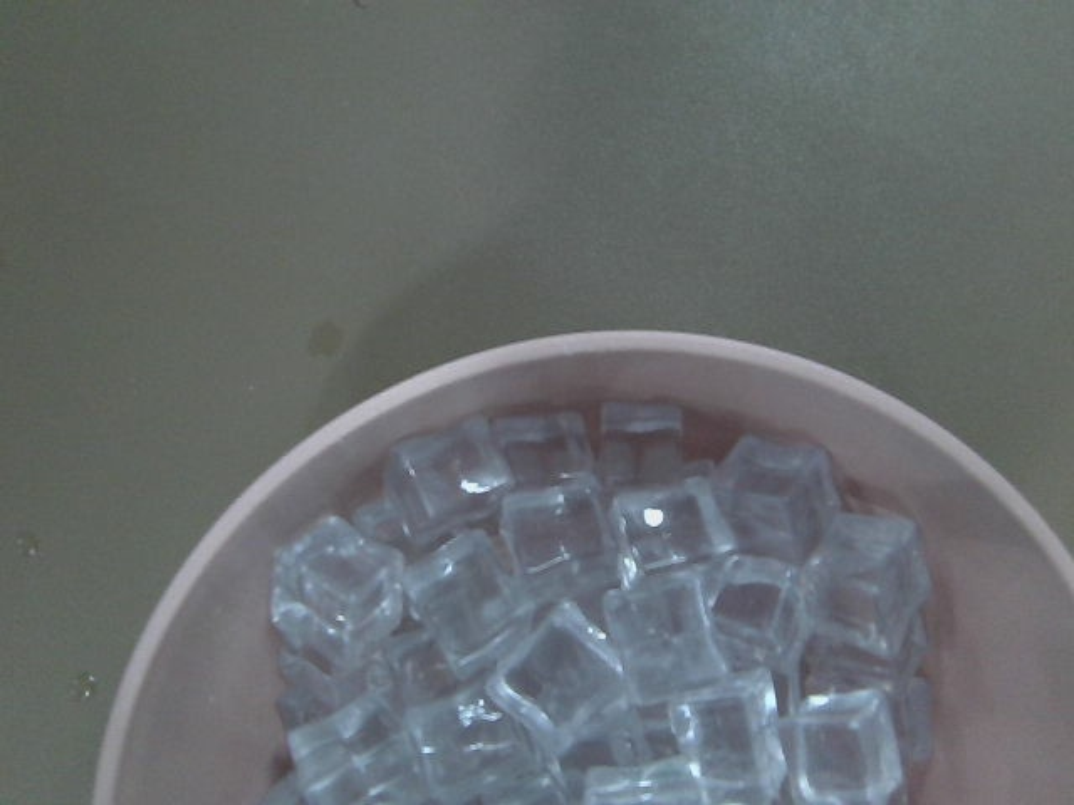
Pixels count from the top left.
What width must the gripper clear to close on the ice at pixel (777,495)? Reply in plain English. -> Just about 1.1 inches.
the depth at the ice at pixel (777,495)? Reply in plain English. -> The ice at pixel (777,495) sits about 7.2 inches away.
